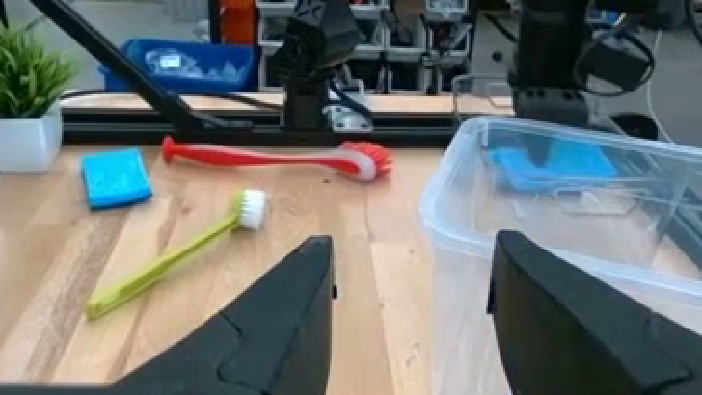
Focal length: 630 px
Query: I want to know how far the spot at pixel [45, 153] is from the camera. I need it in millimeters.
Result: 672 millimeters
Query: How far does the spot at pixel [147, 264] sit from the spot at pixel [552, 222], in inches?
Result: 13.3 inches
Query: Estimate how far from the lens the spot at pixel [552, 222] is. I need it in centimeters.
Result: 51.9 centimeters
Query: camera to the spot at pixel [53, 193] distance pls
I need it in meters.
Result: 0.650 meters
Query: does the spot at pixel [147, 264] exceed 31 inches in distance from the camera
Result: no
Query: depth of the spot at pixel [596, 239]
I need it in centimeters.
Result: 52.2 centimeters
